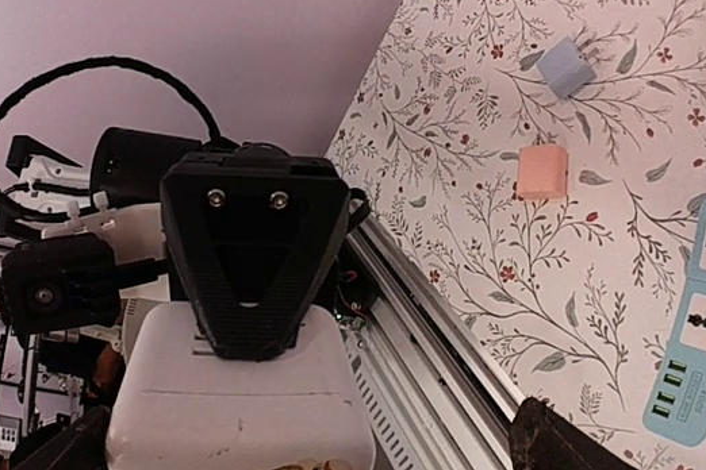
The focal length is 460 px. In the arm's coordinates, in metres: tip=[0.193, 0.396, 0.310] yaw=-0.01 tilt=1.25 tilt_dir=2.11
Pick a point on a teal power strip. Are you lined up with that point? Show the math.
Teal power strip: pixel (680, 411)
Spot straight below the gripper: (314, 436)
Gap right in the image ≈ 0.007 m
Gap up in the image ≈ -0.020 m, after correcting for the viewing angle (in raw pixels, the point is above the landing spot)
Image right, in the arm's axes = (cos(yaw), sin(yaw)) = (cos(-0.01), sin(-0.01)) = (1.000, -0.010)
Image up, in the arm's axes = (-sin(yaw), cos(yaw)) = (0.010, 1.000)
Move = gap right · image right + gap up · image up = 0.007 · (1.000, -0.010) + (-0.020) · (0.010, 1.000) = (0.007, -0.020) m
Goal = tip + move = (0.193, 0.396) + (0.007, -0.020) = (0.200, 0.376) m
Length of the move = √(0.007² + (-0.020)²) = 0.021 m
Lined up (within 0.02 m)? 0.021 ≥ 0.02, so no
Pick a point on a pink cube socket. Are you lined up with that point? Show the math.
Pink cube socket: pixel (543, 164)
Spot straight below the gripper: (314, 436)
Gap right in the image ≈ -0.055 m, after correcting for the viewing angle (in raw pixels, the point is right of the landing spot)
Gap up in the image ≈ 0.196 m
Image right, in the arm's axes = (cos(yaw), sin(yaw)) = (cos(-0.01), sin(-0.01)) = (1.000, -0.010)
Image up, in the arm's axes = (-sin(yaw), cos(yaw)) = (0.010, 1.000)
Move = gap right · image right + gap up · image up = -0.055 · (1.000, -0.010) + 0.196 · (0.010, 1.000) = (-0.053, 0.197) m
Goal = tip + move = (0.193, 0.396) + (-0.053, 0.197) = (0.140, 0.593) m
Length of the move = √((-0.053)² + 0.197²) = 0.204 m
Lined up (within 0.02 m)? 0.204 ≥ 0.02, so no
